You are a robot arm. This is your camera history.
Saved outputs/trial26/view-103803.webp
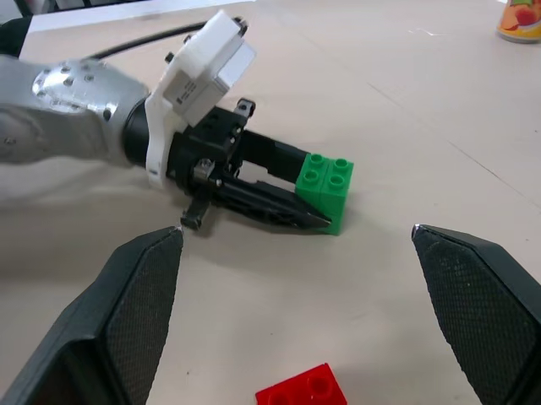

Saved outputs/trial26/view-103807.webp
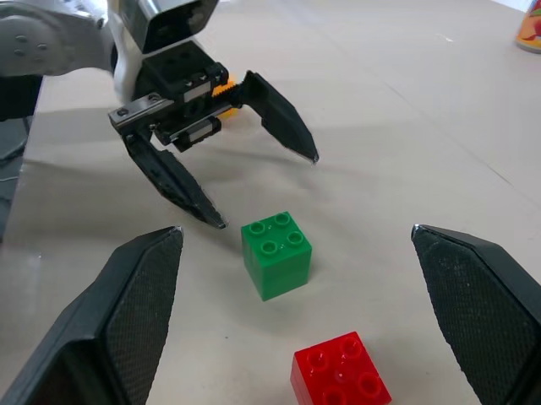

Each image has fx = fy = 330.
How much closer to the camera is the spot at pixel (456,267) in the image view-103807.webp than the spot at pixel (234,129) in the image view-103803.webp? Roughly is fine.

138 mm

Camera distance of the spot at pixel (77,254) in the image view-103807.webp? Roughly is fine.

About 219 mm

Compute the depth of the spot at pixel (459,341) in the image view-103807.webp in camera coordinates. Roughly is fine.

About 79 mm

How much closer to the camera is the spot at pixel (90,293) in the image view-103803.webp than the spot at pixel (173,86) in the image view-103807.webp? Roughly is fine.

129 mm

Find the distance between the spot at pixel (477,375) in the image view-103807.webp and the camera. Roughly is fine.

About 73 mm

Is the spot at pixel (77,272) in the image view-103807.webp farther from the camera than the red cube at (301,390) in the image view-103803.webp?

Yep

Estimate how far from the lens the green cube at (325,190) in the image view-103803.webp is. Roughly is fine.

About 207 mm

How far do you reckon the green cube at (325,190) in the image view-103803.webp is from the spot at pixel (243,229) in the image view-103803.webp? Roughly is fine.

About 59 mm

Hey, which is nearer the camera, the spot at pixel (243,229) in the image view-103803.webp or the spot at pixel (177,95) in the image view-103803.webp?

The spot at pixel (177,95) in the image view-103803.webp

